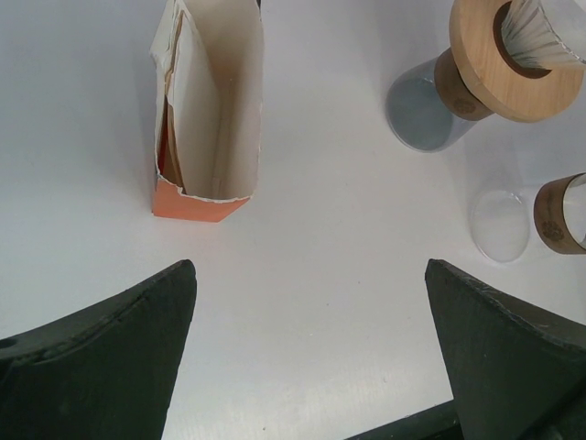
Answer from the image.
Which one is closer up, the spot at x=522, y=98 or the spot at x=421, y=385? The spot at x=522, y=98.
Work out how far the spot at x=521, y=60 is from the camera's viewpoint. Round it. About 11 in.
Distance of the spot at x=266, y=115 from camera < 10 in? No.
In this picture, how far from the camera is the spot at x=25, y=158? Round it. About 12 in.
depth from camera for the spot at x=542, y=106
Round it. About 11 in.
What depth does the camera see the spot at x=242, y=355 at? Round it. About 13 in.
